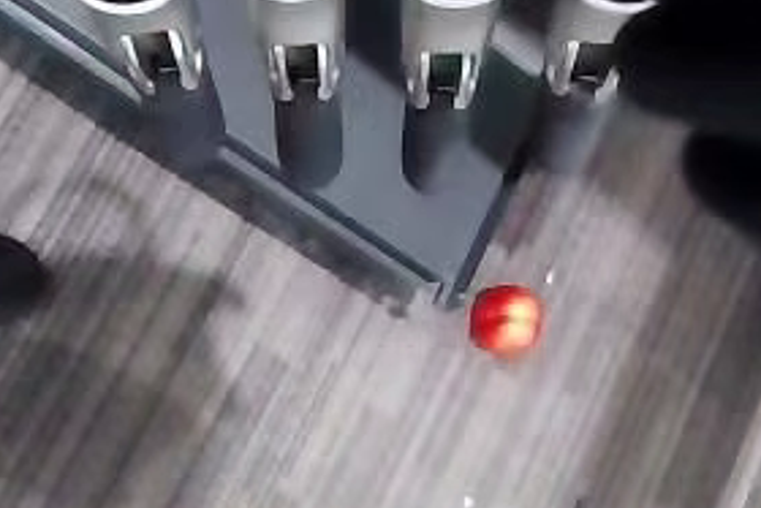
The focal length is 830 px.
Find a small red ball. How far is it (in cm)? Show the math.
Position in the image: (506, 308)
Edges: (468, 321), (542, 321)
Apparent span = 542 - 468 = 74 px
Actual span ≈ 6.0 cm
Depth = focal length * actual span / apparent span = 830 * 6.0 / 74 = 67.3 cm
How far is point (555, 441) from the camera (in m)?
0.759
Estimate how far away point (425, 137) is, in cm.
16.8
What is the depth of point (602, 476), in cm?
78.3
